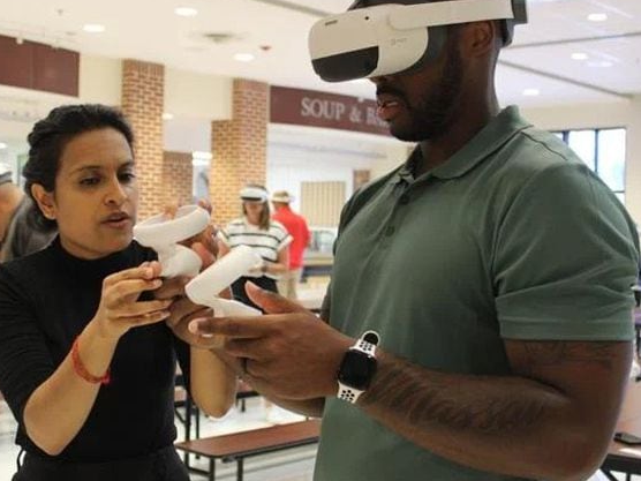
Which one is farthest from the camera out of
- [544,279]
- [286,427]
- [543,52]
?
[543,52]

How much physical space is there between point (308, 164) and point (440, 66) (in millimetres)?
18764

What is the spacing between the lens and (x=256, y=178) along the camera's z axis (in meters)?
13.4

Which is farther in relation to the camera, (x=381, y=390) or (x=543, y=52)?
(x=543, y=52)

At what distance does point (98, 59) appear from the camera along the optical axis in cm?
1155

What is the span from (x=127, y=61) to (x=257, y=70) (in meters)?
1.89

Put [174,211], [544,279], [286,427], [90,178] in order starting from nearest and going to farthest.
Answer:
[544,279]
[174,211]
[90,178]
[286,427]

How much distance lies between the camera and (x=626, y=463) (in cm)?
332

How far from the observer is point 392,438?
1.13m

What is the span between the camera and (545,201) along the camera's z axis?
3.31 feet

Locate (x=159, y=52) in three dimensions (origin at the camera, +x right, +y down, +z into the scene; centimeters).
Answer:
(-203, -238, 1132)

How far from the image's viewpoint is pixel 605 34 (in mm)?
10298

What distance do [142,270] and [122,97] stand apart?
35.7 ft

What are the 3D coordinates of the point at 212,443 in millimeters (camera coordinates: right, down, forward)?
(-531, 999, 4466)

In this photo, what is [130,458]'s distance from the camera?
5.69 ft

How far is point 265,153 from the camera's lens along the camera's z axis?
13457mm

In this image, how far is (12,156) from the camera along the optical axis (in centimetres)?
1272

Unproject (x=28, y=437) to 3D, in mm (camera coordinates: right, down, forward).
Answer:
(-553, 373, 1703)

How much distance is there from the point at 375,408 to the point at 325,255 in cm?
1629

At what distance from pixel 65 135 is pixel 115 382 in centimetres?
50

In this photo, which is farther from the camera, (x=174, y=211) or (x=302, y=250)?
(x=302, y=250)

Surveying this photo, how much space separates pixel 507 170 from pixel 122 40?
33.1 feet

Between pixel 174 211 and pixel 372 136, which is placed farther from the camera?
pixel 372 136
